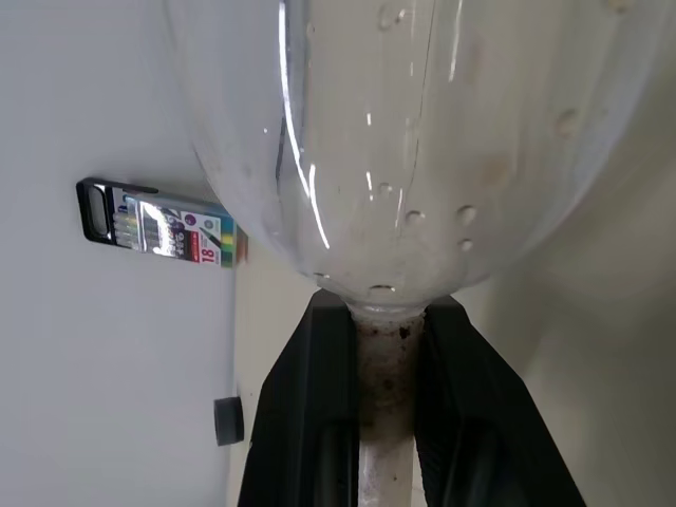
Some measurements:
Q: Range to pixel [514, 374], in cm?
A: 6.5
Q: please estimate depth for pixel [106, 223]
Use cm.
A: 50.1
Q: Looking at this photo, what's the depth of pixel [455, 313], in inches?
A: 2.9
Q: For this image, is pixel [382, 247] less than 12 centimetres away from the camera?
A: yes
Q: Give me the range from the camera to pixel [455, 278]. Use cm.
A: 6.4
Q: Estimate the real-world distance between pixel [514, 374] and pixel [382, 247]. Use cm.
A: 2.9
